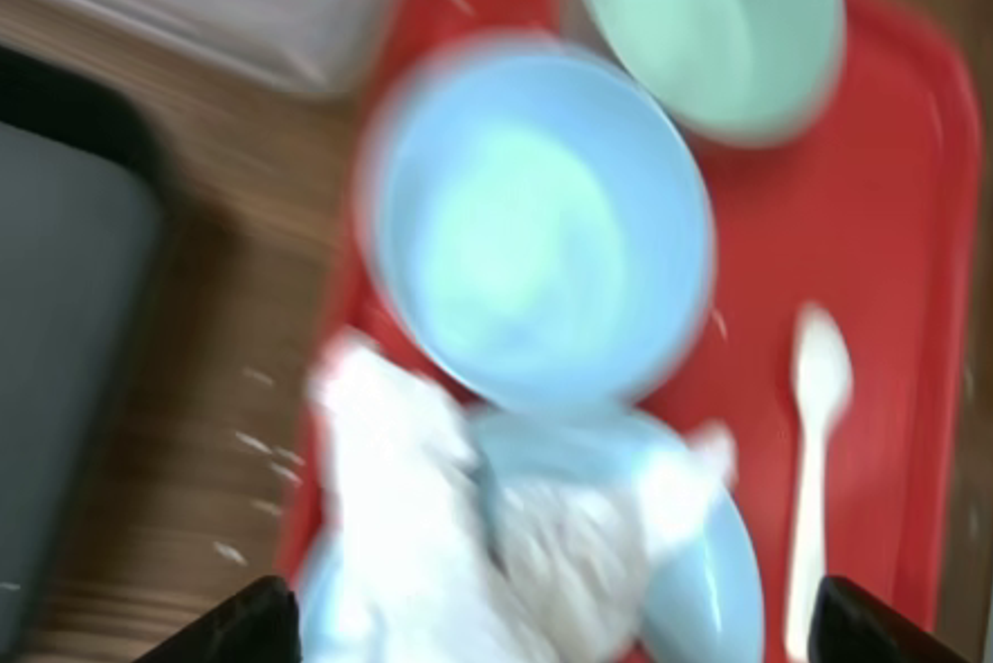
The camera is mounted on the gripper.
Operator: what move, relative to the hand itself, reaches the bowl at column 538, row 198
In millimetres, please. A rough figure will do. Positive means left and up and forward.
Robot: 8, 3, 206
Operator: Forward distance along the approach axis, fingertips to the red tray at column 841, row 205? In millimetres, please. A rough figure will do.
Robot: 275
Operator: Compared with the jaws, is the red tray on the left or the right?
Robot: right
